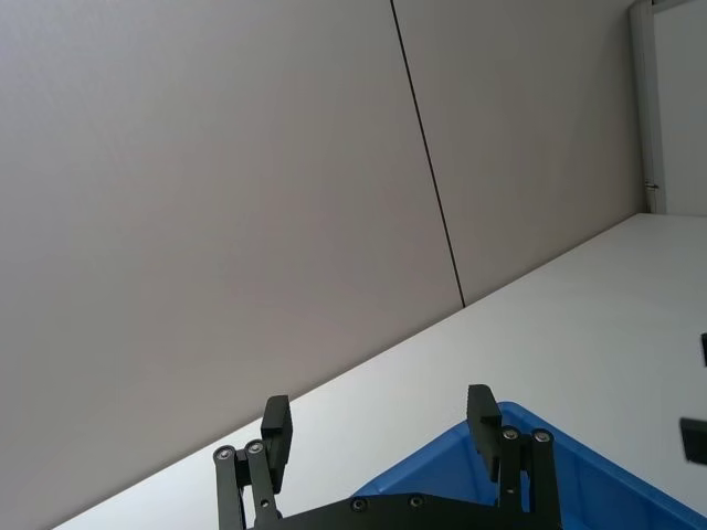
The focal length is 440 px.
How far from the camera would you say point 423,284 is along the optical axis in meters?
0.63

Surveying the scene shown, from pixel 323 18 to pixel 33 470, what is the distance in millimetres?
581

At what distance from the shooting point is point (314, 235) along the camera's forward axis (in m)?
0.54

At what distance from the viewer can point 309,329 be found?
55.8 cm

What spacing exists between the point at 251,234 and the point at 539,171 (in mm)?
466

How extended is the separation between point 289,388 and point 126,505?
8.27 inches

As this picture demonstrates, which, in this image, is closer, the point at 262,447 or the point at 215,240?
the point at 262,447

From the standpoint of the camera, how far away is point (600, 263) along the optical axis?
67.1cm

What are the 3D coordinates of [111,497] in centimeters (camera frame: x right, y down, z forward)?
(-27.1, 26.5, 47.7)

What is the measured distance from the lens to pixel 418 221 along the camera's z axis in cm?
60.7

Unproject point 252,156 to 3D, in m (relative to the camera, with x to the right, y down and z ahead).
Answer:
(-0.117, -0.116, 0.495)

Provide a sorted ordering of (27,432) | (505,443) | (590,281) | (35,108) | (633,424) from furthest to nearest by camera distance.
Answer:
(590,281) > (27,432) > (35,108) > (633,424) > (505,443)

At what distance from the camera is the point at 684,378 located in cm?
40.9

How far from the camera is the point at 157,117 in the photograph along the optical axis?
44.7cm

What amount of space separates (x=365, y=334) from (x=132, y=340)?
0.28 meters

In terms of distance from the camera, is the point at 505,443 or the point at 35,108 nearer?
the point at 505,443

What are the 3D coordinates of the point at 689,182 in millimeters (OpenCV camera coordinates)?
(546, -124, 704)

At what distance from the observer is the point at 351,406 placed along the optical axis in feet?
1.66

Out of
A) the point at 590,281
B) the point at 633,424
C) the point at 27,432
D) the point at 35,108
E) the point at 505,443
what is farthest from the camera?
the point at 590,281

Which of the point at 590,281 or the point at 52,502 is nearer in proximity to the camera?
the point at 52,502

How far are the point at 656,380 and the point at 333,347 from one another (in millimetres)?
358

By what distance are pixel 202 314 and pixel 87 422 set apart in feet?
0.52

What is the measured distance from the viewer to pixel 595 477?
0.27 meters
